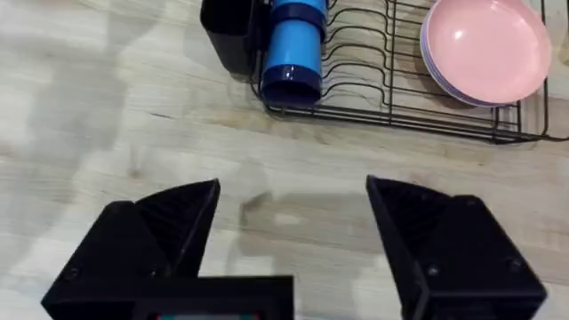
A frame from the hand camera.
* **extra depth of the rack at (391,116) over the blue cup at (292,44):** 3 in
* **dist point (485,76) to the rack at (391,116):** 5 in
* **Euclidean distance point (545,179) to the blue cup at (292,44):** 16 in
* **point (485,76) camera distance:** 18 in
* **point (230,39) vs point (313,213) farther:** Point (313,213)
